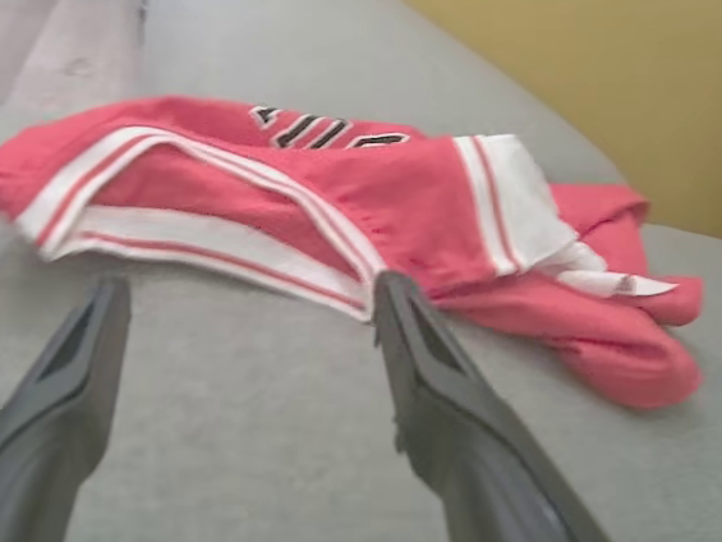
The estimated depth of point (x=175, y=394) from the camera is 8 inches.
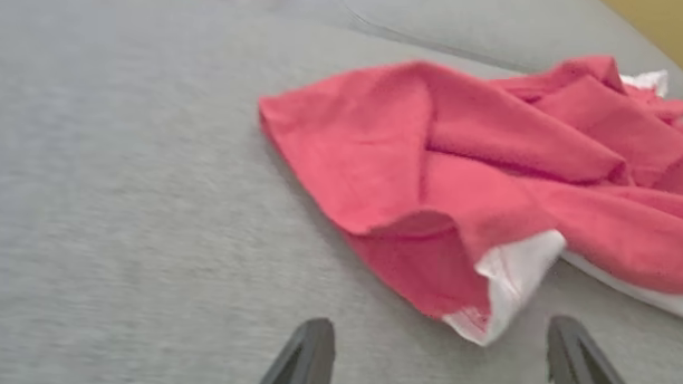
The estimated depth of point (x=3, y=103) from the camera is 9 inches.
